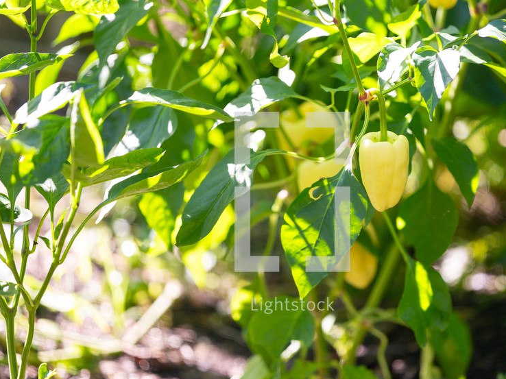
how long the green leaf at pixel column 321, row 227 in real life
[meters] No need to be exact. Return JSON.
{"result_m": 0.14}
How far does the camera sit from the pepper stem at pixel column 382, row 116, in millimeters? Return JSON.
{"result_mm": 733}
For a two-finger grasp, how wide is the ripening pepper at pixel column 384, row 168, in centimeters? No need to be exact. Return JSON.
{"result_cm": 5}
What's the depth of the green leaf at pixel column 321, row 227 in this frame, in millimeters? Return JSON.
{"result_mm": 748}
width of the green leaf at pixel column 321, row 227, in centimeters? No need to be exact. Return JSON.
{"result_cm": 8}
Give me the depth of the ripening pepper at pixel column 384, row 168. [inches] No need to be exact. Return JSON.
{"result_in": 29}
